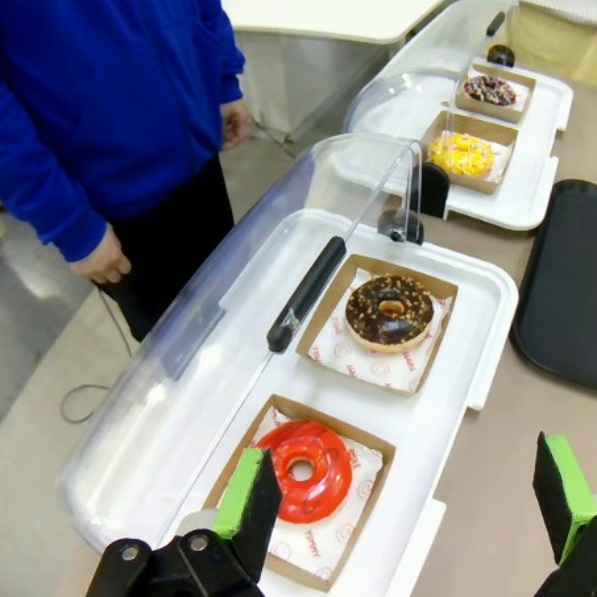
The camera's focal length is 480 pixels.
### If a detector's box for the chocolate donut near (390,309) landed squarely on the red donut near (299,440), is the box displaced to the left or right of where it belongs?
Left

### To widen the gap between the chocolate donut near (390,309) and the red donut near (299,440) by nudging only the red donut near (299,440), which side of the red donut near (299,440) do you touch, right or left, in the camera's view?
Right

